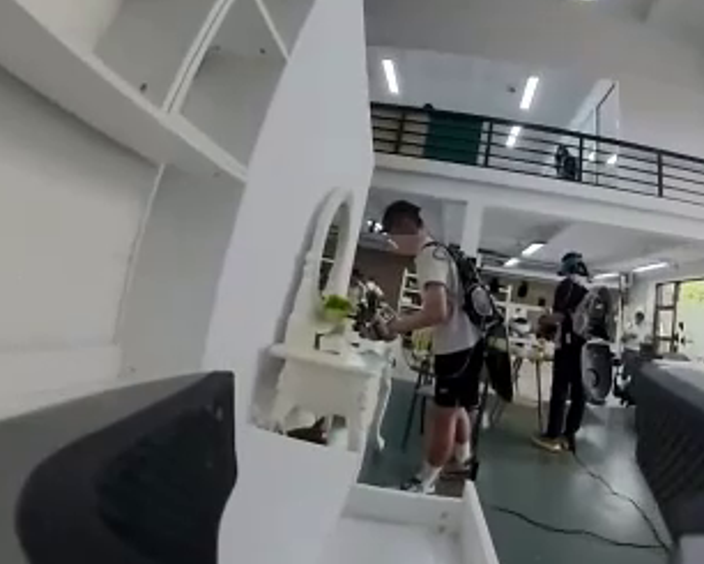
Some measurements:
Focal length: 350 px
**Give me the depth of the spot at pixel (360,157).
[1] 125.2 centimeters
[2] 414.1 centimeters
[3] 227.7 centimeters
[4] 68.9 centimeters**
3

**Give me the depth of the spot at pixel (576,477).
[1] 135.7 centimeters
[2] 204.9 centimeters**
2

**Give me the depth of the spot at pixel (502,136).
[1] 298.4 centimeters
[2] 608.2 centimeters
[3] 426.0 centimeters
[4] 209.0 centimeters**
3

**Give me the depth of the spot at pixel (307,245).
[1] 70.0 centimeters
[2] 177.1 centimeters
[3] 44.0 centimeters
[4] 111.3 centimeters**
2

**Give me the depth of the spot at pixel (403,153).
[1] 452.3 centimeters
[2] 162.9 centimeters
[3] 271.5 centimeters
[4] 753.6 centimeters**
1

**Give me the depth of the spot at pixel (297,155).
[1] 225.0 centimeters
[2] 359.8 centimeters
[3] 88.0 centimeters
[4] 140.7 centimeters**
4

